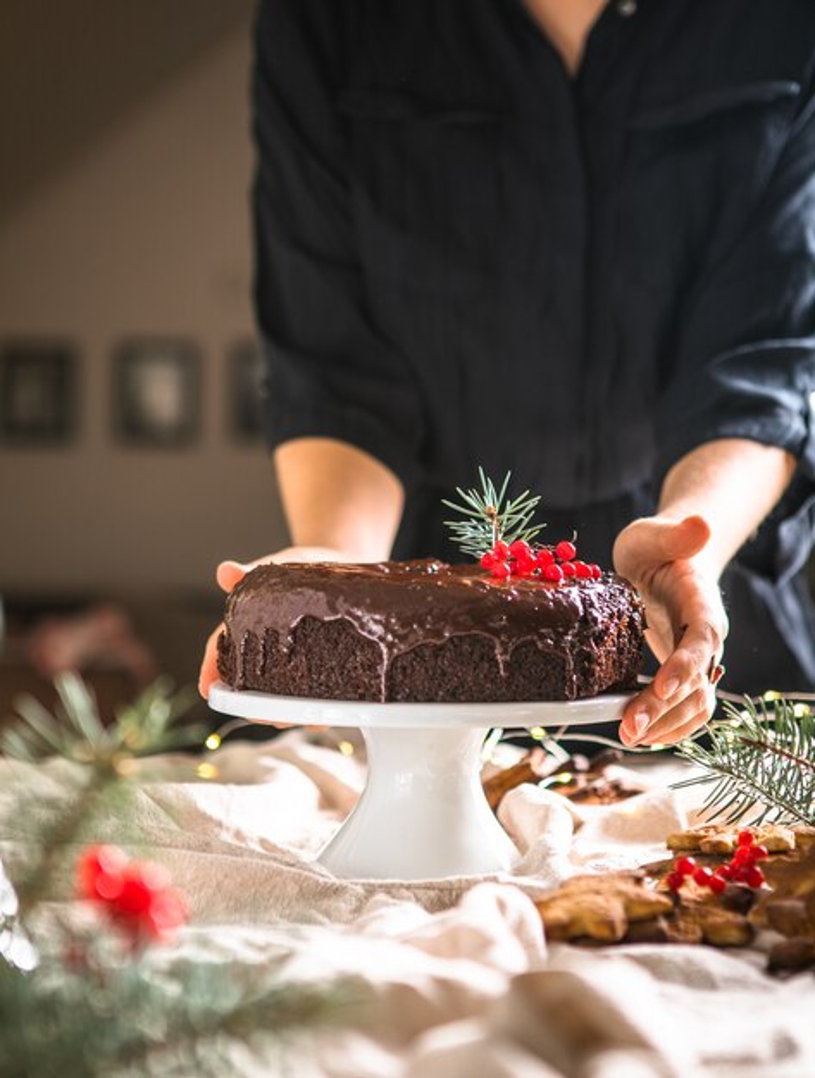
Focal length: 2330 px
Hey, which is nearer the camera, the gingerbread cookie seen at [602, 906] or the white cake stand?
the gingerbread cookie
How much is the width of the pine branch sprig seen at [491, 517]? Don't use digits.
six centimetres
In the real world, how long is the chocolate cake? Don't use digits.
twenty-three centimetres
How far is the pine branch sprig seen at [491, 517] from me, looking through this camera? Don't use digits.
one hundred thirty-nine centimetres
Could you estimate how far the chocolate cake is from the camera? Don't use digits.
one hundred twenty-seven centimetres
